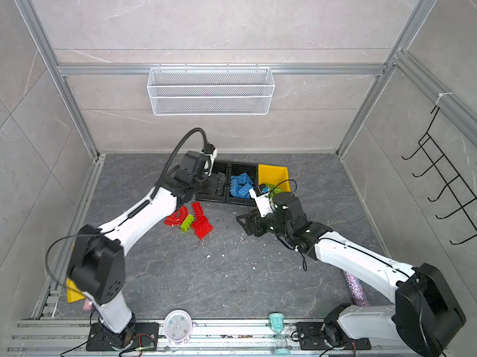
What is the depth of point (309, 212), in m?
1.027
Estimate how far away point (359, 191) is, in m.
1.150
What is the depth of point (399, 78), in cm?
91.0
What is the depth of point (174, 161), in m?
0.618
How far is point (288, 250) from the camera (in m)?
0.928
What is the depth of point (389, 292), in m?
0.460
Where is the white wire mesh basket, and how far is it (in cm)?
(187, 90), 91.9 cm
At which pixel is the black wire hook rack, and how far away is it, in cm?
(457, 185), 70.6 cm
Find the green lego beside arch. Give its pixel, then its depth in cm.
(188, 220), 97.1 cm
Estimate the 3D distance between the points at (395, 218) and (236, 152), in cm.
68.1
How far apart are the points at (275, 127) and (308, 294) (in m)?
0.687
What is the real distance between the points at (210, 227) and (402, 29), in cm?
93.2
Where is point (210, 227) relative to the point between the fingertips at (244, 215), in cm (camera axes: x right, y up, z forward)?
-10.9, -6.4, 12.1
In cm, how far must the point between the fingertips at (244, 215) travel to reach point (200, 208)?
22.8
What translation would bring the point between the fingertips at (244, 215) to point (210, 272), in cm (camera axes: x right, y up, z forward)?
-11.3, -19.9, 2.2
